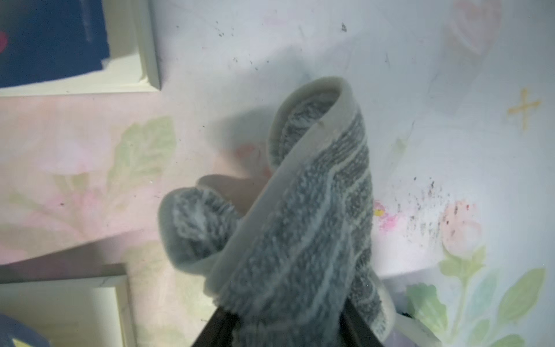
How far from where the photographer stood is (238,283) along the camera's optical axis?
6.8 cm

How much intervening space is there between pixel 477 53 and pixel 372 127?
8.2 cm

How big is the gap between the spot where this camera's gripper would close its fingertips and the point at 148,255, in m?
0.088

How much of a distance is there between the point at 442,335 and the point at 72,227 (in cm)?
27.5

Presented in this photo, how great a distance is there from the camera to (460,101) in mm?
130

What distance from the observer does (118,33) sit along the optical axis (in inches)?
3.36

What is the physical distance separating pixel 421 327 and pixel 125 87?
0.248m

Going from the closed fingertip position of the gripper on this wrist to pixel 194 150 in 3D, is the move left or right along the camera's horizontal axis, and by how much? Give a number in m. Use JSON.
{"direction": "left", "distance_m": 0.051}

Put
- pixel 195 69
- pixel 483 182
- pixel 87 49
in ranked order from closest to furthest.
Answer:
1. pixel 87 49
2. pixel 195 69
3. pixel 483 182

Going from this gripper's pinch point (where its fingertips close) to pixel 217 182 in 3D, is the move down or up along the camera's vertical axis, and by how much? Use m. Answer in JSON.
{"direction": "up", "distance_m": 0.047}

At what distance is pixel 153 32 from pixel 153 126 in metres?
0.048

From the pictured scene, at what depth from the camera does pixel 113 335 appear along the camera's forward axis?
0.424 ft

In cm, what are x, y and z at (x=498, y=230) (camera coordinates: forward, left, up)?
(14.7, -16.8, -3.8)

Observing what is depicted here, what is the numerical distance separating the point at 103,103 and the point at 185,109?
46mm

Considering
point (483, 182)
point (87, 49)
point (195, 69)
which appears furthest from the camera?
point (483, 182)

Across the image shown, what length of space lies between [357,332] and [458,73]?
6.24 inches

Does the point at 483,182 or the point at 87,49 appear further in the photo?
the point at 483,182

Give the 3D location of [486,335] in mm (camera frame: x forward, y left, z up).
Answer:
(159, -172, -122)

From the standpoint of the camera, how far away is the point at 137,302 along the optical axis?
12.8 centimetres

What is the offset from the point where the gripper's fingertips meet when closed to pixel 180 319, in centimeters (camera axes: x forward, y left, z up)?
(3.7, 6.6, -4.0)

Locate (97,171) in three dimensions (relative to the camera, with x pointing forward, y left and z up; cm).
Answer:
(11.5, 10.7, 0.3)

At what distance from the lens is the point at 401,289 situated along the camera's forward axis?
5.72 inches

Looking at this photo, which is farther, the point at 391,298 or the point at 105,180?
the point at 391,298

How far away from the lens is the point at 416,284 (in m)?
0.146

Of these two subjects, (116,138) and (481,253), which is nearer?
(116,138)

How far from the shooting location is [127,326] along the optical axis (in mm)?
128

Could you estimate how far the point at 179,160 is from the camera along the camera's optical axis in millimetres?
119
